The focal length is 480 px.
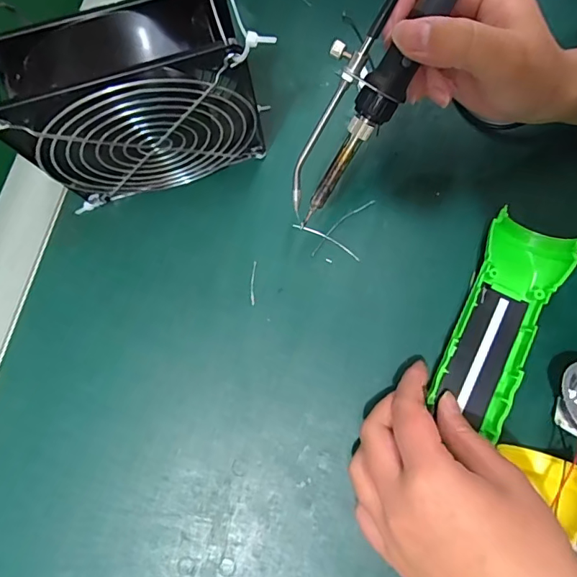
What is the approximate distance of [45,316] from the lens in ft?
1.011

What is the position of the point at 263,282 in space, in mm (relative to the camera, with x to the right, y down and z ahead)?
(-15, -6, 310)

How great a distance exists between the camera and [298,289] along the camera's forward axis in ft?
1.016

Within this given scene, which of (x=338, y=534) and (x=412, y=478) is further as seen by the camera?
(x=338, y=534)

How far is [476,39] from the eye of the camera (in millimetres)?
185

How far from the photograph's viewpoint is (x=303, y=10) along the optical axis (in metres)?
0.330

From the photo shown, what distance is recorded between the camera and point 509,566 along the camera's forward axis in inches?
8.08

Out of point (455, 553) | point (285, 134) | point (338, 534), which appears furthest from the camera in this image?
point (285, 134)

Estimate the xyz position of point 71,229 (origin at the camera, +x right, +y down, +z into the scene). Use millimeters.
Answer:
(-140, -40, 314)

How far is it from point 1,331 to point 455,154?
0.313 meters

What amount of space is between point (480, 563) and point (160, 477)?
17.6 centimetres

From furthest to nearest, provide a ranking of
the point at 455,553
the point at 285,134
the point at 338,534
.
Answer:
the point at 285,134 > the point at 338,534 > the point at 455,553

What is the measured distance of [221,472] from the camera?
0.296m

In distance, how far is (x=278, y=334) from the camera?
30.7cm

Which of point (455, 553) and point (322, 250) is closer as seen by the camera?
point (455, 553)

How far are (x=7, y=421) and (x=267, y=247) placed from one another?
183mm

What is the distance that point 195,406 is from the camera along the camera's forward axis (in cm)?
30.2

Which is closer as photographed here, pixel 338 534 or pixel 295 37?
pixel 338 534

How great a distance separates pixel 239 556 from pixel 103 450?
98 millimetres

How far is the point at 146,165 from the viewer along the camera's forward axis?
0.279 meters

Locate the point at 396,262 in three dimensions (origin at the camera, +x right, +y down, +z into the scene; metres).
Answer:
(0.071, -0.019, 0.308)

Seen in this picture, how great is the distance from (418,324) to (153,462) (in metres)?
0.177

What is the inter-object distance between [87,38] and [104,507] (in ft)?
0.831
